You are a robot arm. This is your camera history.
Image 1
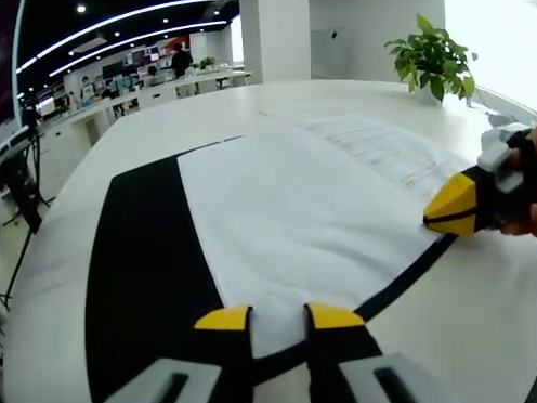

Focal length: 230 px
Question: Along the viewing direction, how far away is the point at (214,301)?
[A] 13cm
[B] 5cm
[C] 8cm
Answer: A

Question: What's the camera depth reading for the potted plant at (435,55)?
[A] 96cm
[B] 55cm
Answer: B

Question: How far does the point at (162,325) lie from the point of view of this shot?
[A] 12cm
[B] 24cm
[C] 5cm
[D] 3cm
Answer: A

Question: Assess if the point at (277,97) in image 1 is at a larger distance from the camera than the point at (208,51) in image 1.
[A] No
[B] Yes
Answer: A

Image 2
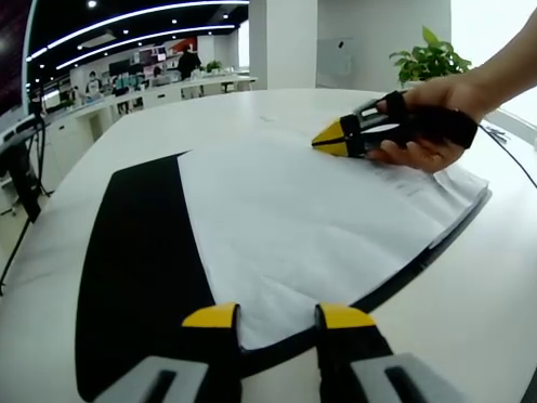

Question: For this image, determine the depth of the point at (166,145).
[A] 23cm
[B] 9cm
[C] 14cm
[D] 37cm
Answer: D

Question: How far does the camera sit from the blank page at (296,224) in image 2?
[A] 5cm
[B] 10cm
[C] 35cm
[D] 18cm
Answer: D

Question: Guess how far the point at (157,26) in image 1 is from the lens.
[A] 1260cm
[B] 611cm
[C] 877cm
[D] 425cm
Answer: D

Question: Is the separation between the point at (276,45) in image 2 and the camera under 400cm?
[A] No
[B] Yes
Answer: B

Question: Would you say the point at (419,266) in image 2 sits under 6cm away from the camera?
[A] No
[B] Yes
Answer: A

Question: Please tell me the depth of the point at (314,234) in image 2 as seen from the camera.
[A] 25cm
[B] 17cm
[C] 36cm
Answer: B

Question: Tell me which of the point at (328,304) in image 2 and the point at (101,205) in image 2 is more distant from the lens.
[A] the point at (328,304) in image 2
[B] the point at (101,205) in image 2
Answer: B

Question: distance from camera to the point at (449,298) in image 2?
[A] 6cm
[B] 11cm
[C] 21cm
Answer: B

